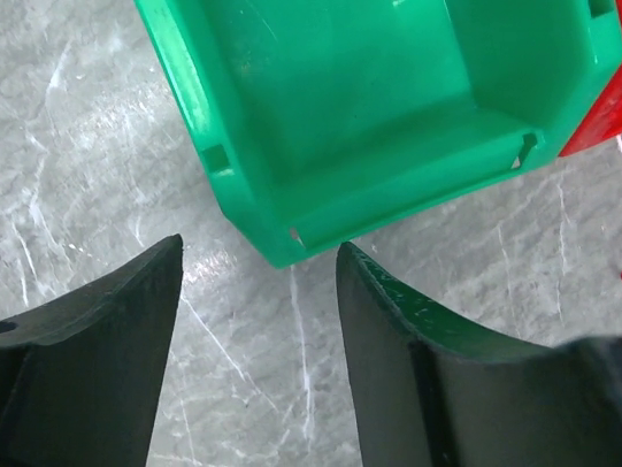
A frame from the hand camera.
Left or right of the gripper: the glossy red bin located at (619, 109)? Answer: right
